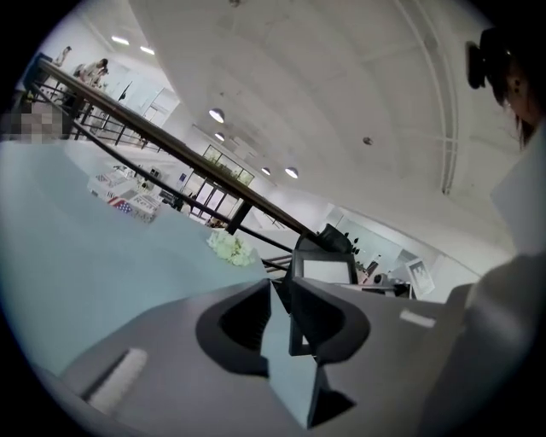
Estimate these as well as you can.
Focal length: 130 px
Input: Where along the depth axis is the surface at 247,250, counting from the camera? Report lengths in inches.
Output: Approx. 18.4 inches.
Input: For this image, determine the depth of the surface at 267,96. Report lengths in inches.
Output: Approx. 113.6 inches.
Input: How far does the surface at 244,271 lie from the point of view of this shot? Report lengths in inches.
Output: Approx. 18.1 inches.
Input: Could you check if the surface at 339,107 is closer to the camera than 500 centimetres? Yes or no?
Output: Yes.
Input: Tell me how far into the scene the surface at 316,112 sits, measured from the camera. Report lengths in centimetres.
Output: Approx. 267.3 centimetres.
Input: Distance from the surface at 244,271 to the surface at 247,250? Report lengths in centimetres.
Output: Approx. 8.5 centimetres.
